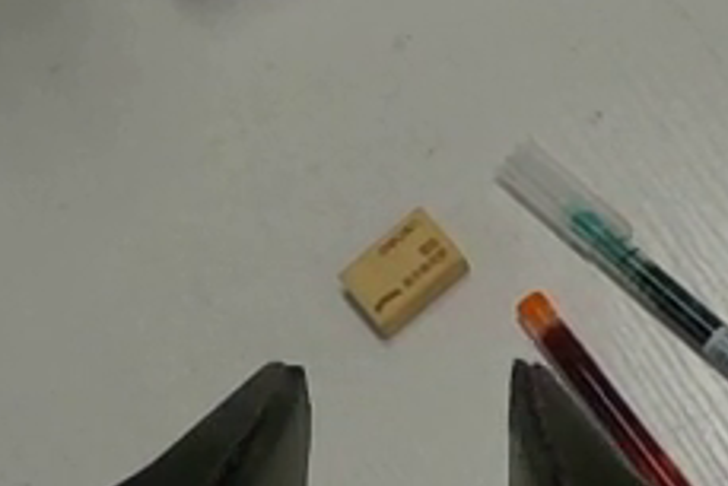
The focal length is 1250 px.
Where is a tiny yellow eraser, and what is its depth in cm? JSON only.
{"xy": [411, 268], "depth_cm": 36.6}
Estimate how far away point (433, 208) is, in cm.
38.4
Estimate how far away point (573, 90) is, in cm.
38.9
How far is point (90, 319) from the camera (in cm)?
39.3
